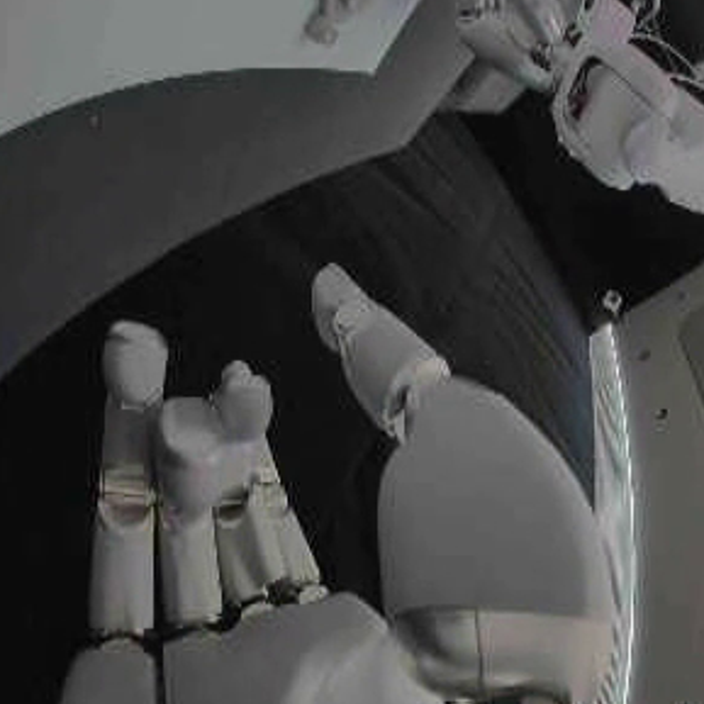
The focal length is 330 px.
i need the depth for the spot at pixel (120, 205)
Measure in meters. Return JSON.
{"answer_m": 0.209}
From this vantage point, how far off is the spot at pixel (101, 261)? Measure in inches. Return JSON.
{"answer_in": 8.9}
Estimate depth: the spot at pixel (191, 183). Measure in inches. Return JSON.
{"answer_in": 10.7}
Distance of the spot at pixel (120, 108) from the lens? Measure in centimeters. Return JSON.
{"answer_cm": 15.2}
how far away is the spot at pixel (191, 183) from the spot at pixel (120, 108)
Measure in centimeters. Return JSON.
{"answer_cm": 12.0}
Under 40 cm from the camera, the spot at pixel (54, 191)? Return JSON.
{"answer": true}
